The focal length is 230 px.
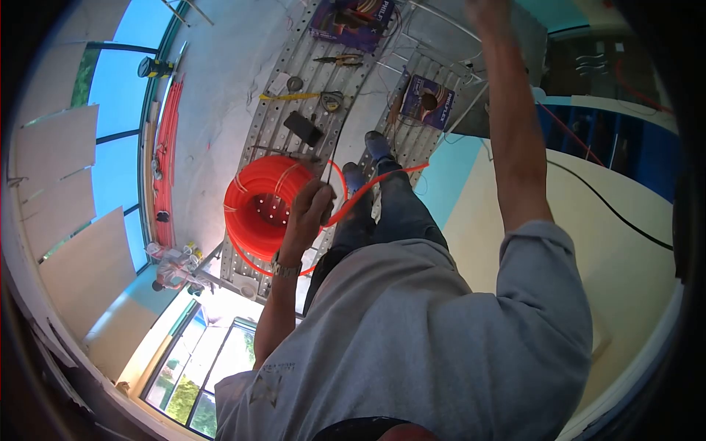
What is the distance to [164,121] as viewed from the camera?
237.1 centimetres

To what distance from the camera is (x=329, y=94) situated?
760mm

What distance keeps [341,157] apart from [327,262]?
7.576 feet

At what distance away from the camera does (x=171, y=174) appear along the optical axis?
274.5 centimetres

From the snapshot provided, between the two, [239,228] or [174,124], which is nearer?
[239,228]

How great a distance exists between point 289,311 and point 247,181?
53.9 cm

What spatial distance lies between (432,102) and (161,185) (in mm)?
3998

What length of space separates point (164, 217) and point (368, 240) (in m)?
3.99

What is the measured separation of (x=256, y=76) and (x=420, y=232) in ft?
9.36

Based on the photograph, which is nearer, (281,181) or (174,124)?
(281,181)

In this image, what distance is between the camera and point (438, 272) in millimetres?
349

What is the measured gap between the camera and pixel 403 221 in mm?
563

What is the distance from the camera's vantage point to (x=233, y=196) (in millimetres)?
774

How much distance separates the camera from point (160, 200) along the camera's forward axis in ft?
9.59

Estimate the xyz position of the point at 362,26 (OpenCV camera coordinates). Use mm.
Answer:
(61, -726, 586)

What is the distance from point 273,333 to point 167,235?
414.4cm

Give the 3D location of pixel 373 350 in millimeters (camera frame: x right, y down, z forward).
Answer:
(30, 132, 209)

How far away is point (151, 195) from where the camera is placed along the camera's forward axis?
2.78 meters

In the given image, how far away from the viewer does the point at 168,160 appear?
8.749 ft

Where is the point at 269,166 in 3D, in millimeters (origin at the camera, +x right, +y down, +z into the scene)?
(-286, -216, 797)
